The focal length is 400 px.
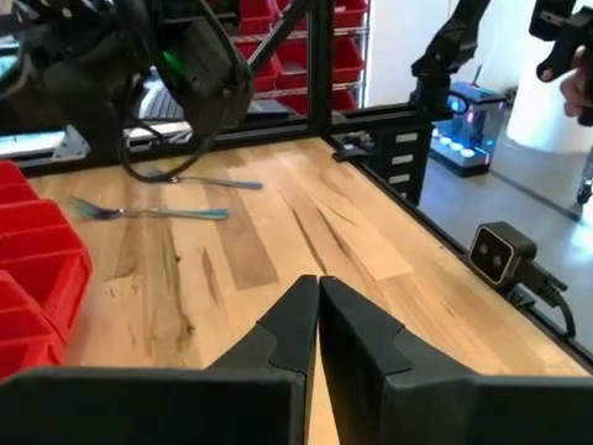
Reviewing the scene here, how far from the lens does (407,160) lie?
795mm

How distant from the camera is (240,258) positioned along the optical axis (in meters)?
0.420

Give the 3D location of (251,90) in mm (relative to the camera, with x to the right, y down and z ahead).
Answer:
(-39, -112, 340)

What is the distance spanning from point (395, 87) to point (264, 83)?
109.8 cm

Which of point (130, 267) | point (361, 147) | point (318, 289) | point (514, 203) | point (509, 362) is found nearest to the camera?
point (318, 289)

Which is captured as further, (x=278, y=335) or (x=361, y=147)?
(x=361, y=147)

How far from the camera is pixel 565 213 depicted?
2301 millimetres

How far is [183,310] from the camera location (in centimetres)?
35.6

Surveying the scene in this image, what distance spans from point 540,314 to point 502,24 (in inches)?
130.27

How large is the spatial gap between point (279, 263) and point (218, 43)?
214 millimetres

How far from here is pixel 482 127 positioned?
9.178 ft

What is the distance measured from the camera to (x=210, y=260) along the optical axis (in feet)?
1.374

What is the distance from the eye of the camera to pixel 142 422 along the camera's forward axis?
36mm

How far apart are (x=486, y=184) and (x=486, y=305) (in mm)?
2518

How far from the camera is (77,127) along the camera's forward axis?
11.20 inches

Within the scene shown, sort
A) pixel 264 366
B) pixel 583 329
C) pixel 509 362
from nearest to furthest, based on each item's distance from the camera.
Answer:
pixel 264 366 → pixel 509 362 → pixel 583 329

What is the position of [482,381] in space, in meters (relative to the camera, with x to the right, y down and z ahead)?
(0.017, 0.014, 0.036)

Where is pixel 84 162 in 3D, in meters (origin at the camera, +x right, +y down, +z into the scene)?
(-0.337, -0.095, 0.619)

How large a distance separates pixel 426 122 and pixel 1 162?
0.682m

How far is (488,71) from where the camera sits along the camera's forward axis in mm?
3126

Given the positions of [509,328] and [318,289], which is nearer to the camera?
[318,289]

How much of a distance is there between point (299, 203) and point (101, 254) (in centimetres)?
24.3

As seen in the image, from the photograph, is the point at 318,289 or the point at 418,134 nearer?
the point at 318,289
